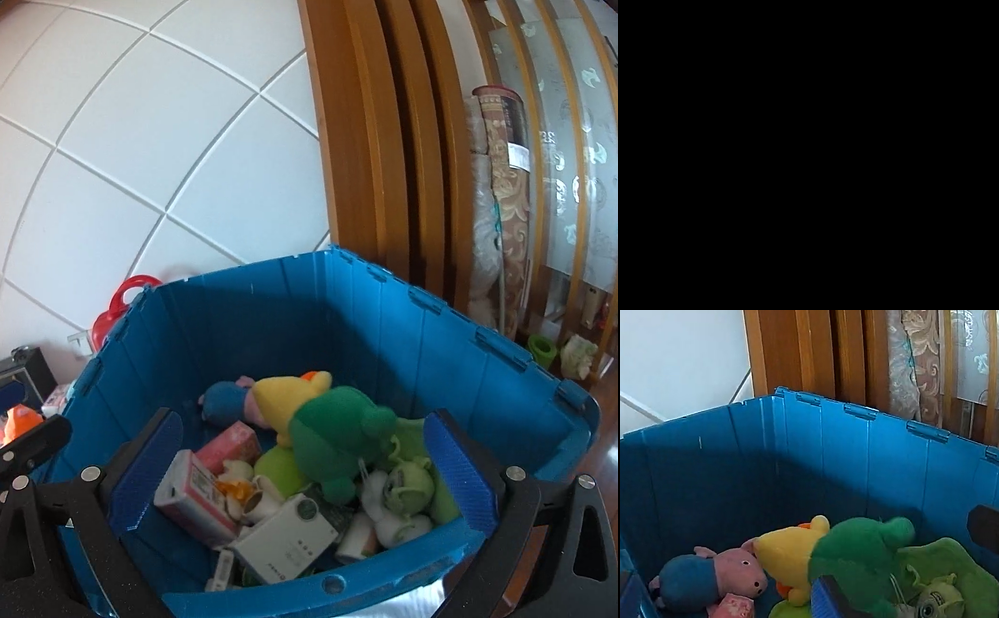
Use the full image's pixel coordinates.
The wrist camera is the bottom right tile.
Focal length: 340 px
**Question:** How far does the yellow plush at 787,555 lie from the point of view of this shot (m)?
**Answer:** It's roughly 0.421m from the lens.

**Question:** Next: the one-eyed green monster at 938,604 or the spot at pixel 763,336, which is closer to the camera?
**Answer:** The one-eyed green monster at 938,604 is the nearer one.

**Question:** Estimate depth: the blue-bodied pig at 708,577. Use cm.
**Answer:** 49.7cm or so.

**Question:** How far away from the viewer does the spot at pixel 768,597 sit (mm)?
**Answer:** Maybe 528mm.

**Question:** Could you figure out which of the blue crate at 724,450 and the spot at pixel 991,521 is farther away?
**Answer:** It would be the blue crate at 724,450.

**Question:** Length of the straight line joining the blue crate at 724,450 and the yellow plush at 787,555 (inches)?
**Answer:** Roughly 10.2in in a straight line.

